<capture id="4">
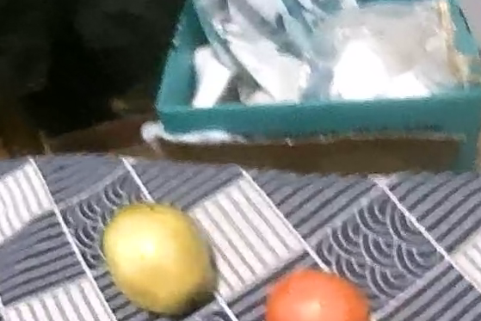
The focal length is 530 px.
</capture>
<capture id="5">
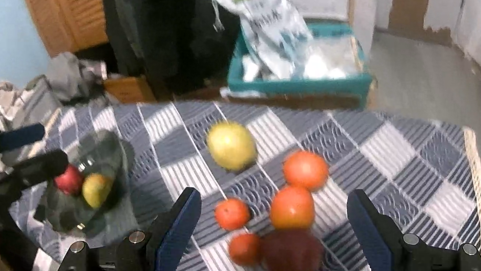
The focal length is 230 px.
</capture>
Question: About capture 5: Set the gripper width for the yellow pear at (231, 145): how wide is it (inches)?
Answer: 3 inches

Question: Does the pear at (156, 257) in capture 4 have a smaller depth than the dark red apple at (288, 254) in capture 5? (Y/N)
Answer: N

